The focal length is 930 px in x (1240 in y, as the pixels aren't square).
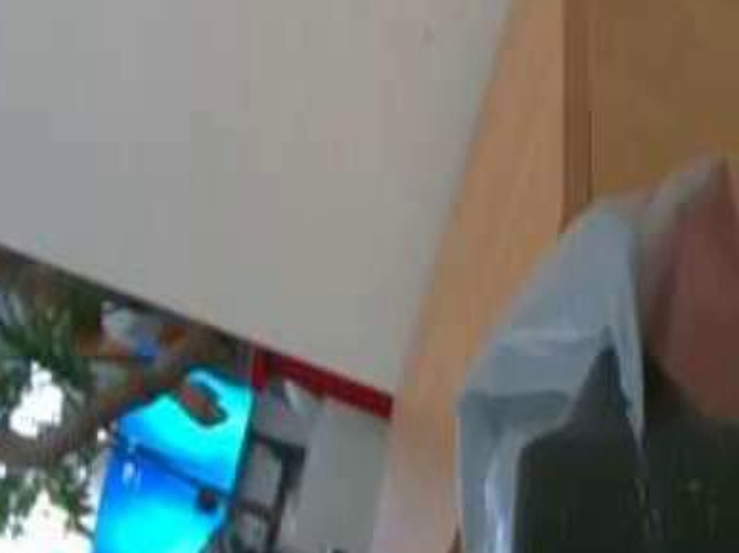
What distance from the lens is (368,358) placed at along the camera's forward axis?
32.90 inches

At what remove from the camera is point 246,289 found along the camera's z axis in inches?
32.36

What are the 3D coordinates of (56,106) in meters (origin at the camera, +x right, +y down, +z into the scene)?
(-0.226, -0.095, 0.763)

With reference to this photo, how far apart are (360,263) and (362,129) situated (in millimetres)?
97

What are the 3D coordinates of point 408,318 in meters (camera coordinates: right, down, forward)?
(0.037, 0.026, 0.806)

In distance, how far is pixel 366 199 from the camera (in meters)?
0.757

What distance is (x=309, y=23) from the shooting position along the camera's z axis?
692mm

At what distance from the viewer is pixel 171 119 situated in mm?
751

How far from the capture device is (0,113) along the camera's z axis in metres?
0.775

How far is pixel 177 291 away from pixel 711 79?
1.728 feet

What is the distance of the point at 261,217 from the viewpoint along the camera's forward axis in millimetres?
781

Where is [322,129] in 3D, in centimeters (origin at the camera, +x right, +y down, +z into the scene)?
(-3.1, -8.4, 73.3)

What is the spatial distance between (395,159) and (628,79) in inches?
13.82

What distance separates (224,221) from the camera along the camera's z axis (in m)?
0.789

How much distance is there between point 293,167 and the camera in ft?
2.470
